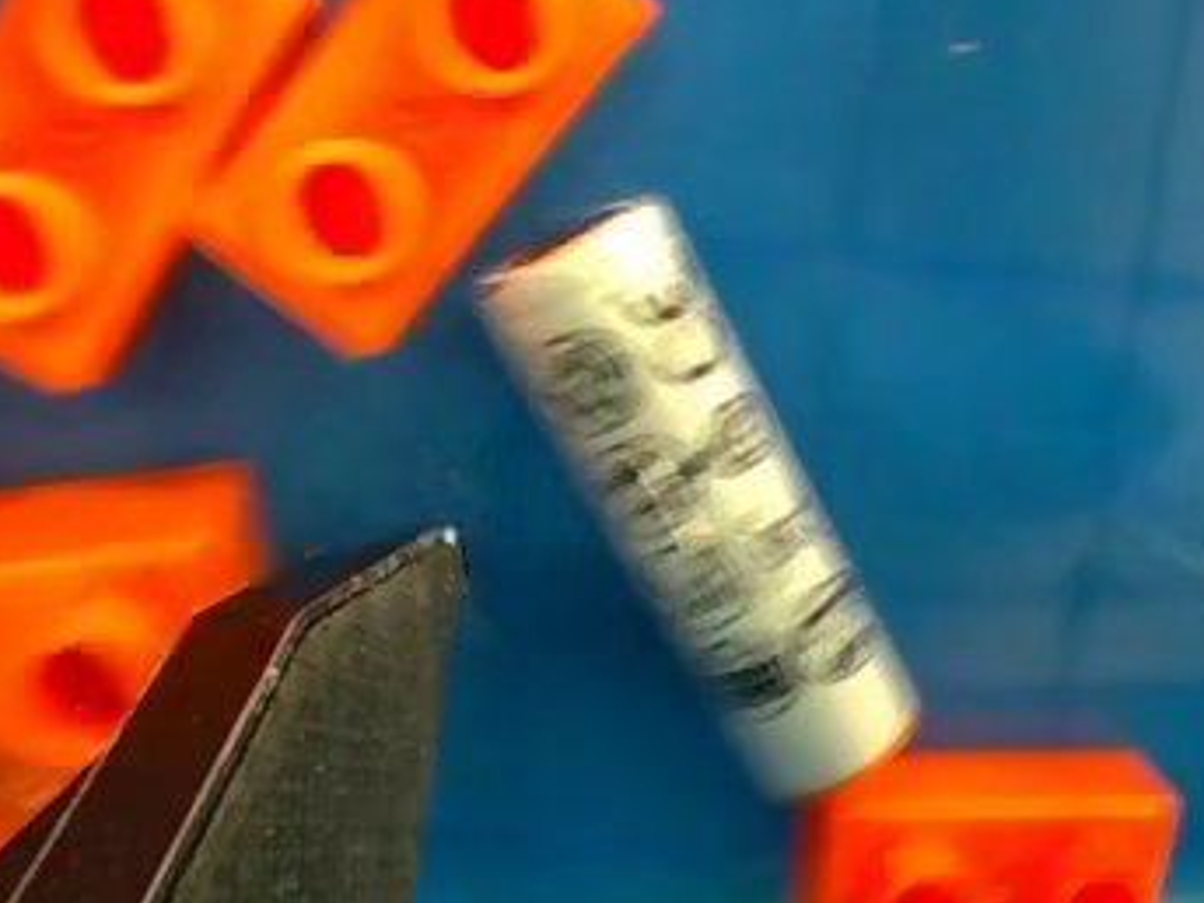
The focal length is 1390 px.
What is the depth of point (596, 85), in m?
0.104
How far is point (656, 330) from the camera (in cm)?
10.1
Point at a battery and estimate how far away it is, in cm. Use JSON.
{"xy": [617, 337], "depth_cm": 10.0}
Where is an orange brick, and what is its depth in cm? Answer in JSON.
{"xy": [491, 15], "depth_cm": 9.3}
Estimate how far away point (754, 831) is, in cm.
12.6
